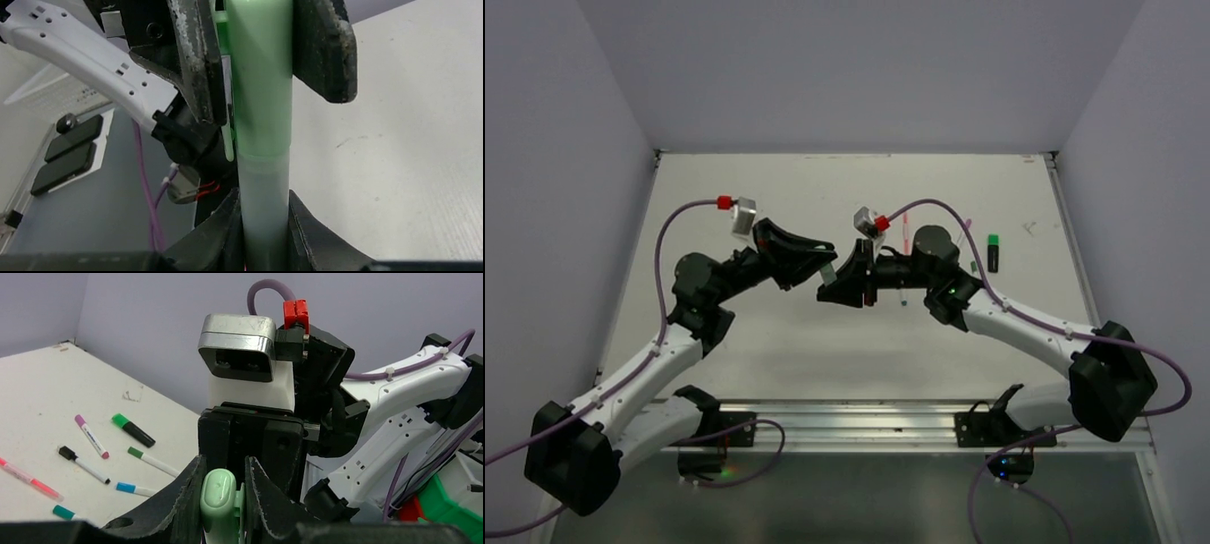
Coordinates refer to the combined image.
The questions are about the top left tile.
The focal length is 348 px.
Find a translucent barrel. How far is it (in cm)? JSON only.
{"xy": [265, 204], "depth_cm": 9.6}
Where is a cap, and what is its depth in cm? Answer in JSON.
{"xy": [259, 55], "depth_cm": 6.9}
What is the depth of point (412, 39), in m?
0.532
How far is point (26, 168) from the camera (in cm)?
80.5
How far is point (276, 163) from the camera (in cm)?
8.9
